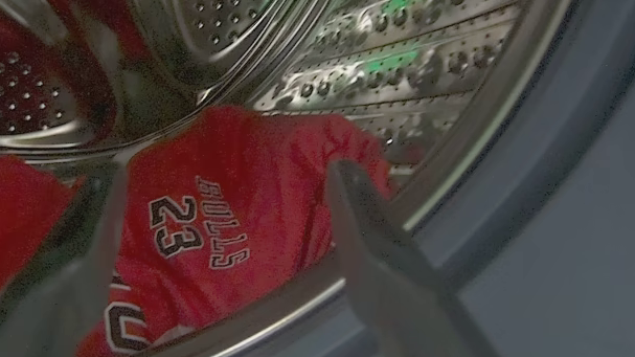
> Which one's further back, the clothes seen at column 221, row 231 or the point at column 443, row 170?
The clothes seen at column 221, row 231
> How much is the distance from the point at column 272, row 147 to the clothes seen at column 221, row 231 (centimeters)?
7.1 cm
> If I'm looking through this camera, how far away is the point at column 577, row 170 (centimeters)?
15.8 cm
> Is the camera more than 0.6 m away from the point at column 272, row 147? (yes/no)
No
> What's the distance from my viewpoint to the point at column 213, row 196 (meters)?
0.327 m
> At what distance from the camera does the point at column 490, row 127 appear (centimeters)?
18.3 cm
